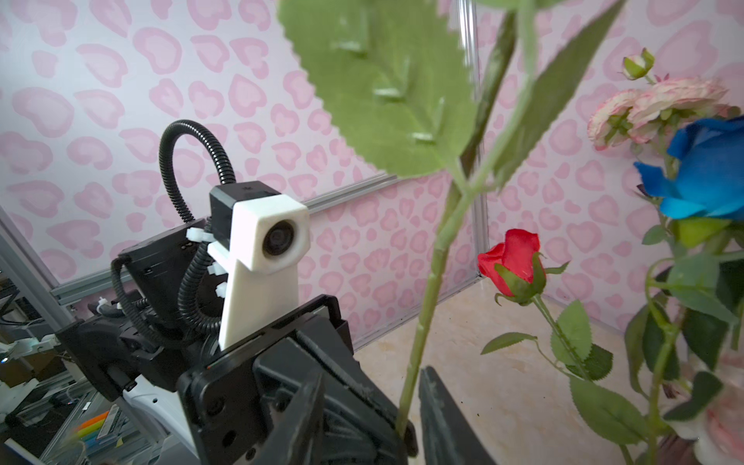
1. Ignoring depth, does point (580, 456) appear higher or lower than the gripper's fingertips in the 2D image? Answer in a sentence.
Point (580, 456) is lower in the 2D image.
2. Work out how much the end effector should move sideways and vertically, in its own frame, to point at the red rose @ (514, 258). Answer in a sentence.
It's 13.5 cm to the right and 3.8 cm down.
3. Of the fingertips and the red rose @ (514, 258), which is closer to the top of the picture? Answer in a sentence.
The red rose @ (514, 258) is closer to the top edge than the fingertips.
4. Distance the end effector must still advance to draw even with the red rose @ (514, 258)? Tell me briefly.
14.0 cm more.
